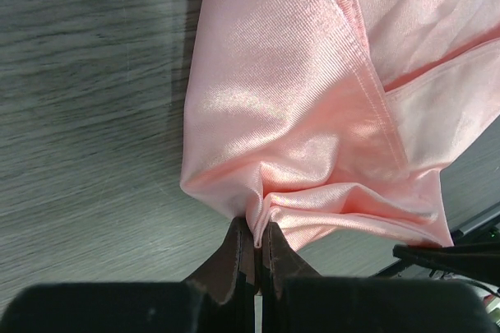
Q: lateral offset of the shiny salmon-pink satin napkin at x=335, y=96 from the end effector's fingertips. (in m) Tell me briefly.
Probably 0.035 metres right.
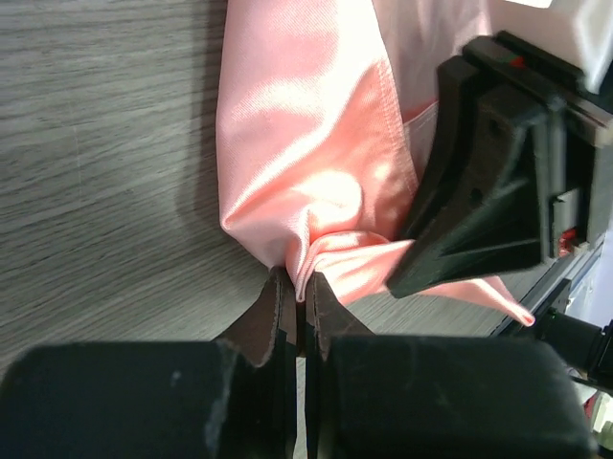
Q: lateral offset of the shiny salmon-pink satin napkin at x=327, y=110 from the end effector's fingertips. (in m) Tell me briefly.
Probably 0.011 metres right.
